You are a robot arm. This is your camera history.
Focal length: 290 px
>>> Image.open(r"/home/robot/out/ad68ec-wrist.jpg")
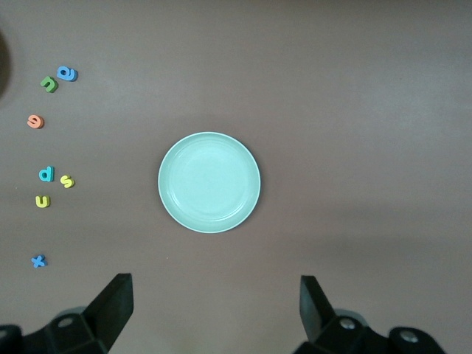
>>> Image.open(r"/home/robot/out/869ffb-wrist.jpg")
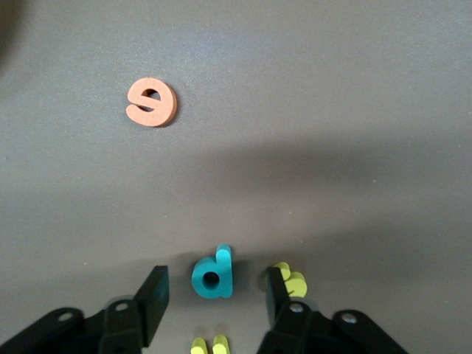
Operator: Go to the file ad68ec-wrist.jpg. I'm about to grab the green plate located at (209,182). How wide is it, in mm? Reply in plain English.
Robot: My estimate is 199 millimetres.
